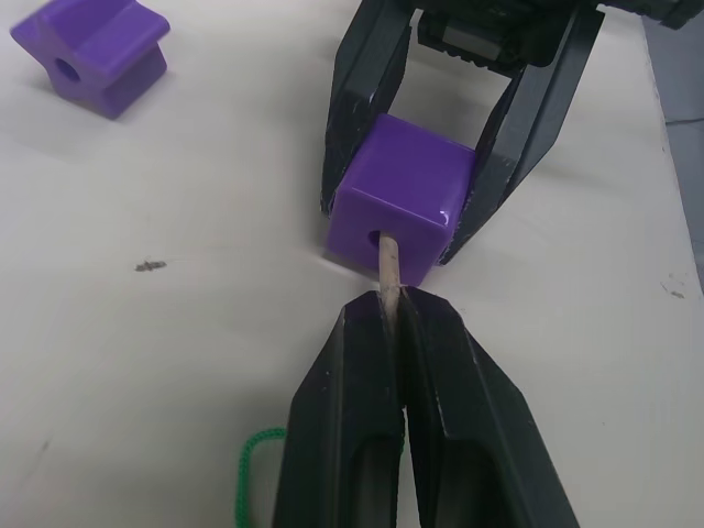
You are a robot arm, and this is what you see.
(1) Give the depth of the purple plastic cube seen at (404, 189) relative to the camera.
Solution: Roughly 104 mm from the viewpoint.
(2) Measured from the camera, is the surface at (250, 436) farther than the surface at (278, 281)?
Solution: no
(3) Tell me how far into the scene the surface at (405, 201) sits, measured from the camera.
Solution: Somewhere near 102 mm.
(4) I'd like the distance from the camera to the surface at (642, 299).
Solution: About 134 mm.
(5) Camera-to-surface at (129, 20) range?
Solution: 130 mm or so.
